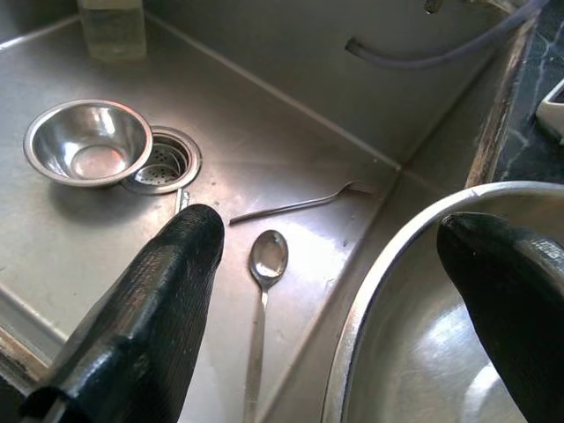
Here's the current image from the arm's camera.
Tell me the distance between the camera and pixel (345, 360). 8.7 cm
Tell me the distance between the camera and pixel (44, 197). 37.6 cm
Tell me the distance between the camera and pixel (171, 243). 7.5 cm
